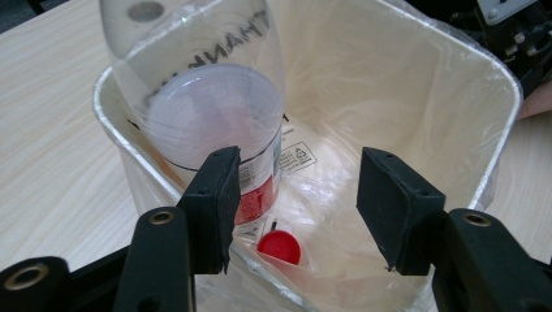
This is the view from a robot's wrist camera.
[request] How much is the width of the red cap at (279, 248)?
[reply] Just about 2.0 cm.
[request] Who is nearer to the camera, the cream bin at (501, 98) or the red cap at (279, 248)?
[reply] It looks like the cream bin is nearer.
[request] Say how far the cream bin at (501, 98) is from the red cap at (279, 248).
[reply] Close to 16.7 cm.
